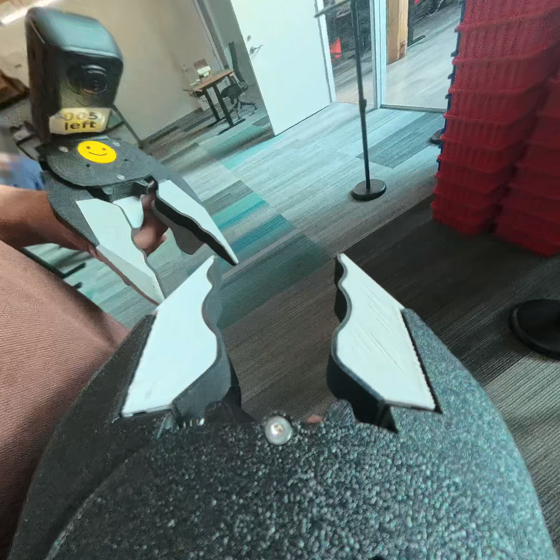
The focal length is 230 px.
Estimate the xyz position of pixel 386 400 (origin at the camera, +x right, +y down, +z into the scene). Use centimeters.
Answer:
(2.8, 3.2, 6.2)

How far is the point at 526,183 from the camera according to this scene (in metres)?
0.97

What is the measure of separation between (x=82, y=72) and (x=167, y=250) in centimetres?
232.4

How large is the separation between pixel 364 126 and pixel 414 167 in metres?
0.60

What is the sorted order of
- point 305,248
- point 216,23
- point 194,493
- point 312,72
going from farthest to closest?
point 216,23
point 312,72
point 305,248
point 194,493

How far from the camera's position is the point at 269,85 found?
9.500 ft

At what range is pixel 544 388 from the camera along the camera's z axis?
79.3cm

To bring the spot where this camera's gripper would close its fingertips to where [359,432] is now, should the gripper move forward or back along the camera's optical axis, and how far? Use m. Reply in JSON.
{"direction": "back", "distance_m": 0.101}

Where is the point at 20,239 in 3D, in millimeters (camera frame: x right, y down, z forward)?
(-274, -42, 248)

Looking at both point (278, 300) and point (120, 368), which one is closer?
point (120, 368)

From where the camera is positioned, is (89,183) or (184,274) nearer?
(89,183)

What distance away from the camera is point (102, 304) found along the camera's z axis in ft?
6.70

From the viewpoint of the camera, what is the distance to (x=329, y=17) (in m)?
4.15

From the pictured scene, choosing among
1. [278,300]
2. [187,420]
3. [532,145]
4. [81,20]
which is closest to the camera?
[187,420]

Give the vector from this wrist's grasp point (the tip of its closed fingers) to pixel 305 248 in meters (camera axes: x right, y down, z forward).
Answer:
(0.178, -0.202, 1.478)

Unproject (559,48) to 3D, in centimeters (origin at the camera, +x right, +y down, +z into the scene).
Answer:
(86.4, -71.4, 72.5)

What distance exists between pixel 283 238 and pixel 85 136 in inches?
63.38

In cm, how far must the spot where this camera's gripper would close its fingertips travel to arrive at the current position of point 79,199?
15.6

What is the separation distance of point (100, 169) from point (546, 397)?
1276 mm

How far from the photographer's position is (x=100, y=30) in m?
0.14

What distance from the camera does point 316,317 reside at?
4.124ft

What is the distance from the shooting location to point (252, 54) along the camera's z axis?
2.66m

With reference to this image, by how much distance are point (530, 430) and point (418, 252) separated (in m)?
0.84

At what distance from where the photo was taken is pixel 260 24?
253.6 cm

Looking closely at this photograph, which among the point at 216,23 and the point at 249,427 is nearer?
the point at 249,427

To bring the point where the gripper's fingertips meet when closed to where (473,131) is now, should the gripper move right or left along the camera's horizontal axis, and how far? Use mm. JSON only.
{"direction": "right", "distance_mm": 796}

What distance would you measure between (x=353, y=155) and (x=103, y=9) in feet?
22.62
